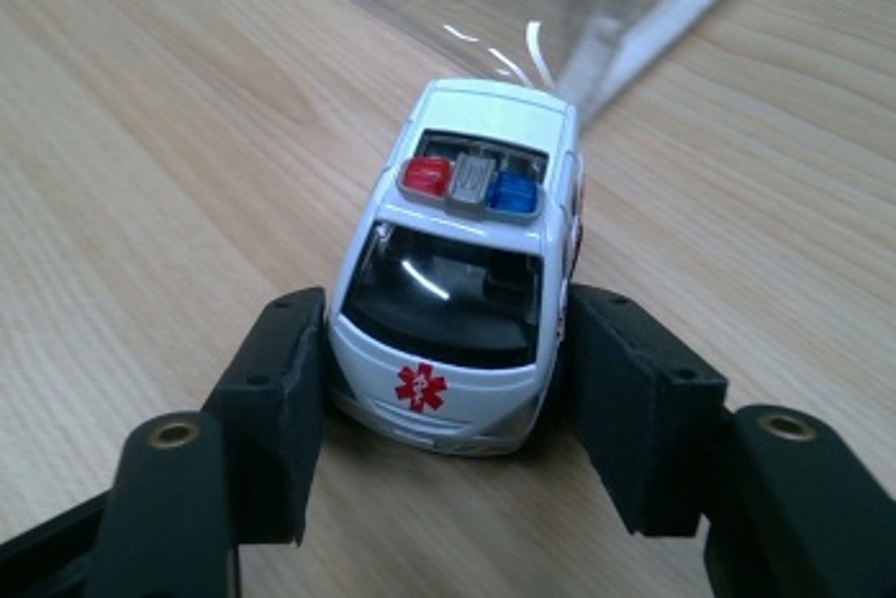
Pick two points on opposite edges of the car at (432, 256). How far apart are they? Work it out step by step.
True span ~ 3.3 cm
Edges: (355, 236), (566, 291)
Apparent span = sqrt((566 - 355)**2 + (291 - 236)**2) = 218 px
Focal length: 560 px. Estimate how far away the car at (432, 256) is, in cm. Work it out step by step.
Depth = focal length * true span / apparent span = 560 * 3.3 / 218 = 8.5 cm
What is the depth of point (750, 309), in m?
0.12
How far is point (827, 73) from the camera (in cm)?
15.7
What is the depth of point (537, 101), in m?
0.10
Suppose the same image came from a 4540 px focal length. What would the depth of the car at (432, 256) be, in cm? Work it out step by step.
Depth = focal length * true span / apparent span = 4540 * 3.3 / 218 = 68.7 cm
